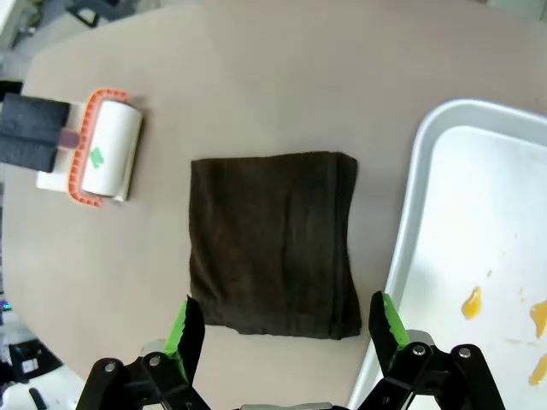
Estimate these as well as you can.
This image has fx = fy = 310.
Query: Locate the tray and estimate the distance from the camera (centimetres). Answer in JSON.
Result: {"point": [479, 213], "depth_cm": 21}
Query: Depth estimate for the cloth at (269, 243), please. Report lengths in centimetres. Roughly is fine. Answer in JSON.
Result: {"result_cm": 27}
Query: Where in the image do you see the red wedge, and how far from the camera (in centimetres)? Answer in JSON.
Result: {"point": null, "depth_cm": null}
